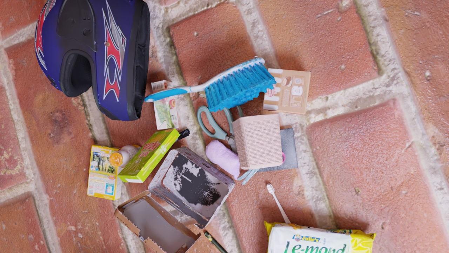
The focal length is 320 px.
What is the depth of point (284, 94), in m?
0.701
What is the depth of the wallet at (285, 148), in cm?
78.0
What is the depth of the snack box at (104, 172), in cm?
87.5
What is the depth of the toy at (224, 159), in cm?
79.1
